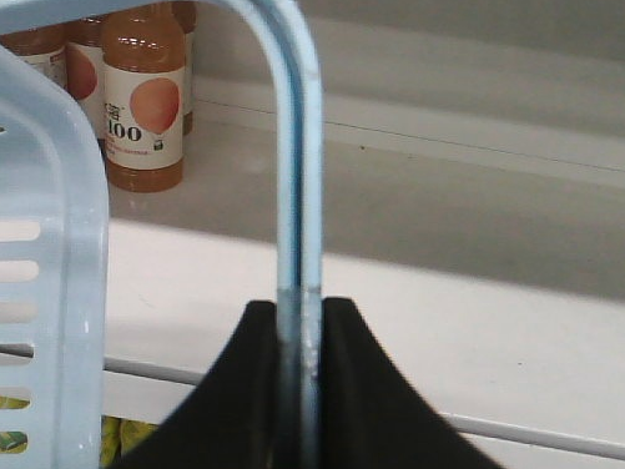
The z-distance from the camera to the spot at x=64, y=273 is 0.199 m.
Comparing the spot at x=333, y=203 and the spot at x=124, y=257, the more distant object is the spot at x=333, y=203.
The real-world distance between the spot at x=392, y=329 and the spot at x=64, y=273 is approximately 0.252 m.
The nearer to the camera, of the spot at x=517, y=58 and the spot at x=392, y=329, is the spot at x=392, y=329.
